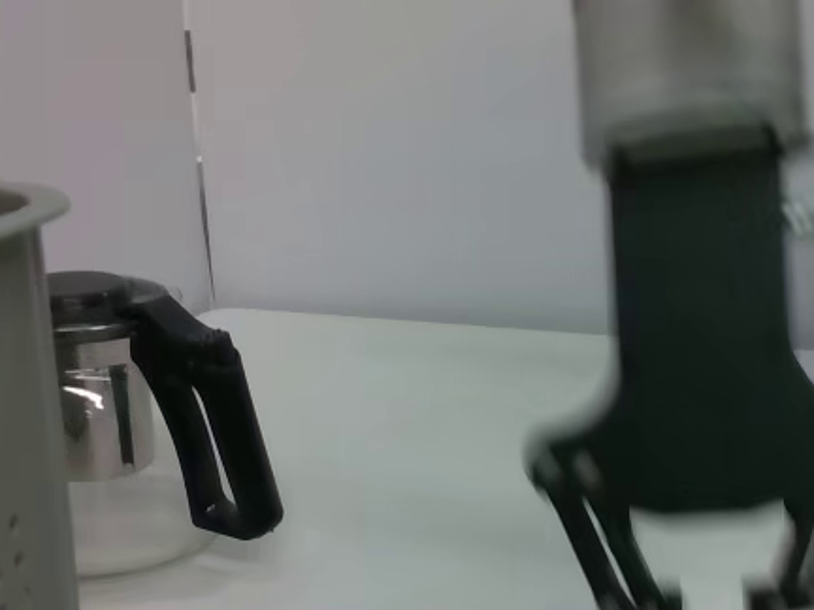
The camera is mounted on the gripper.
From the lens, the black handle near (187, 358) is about 459 mm away.
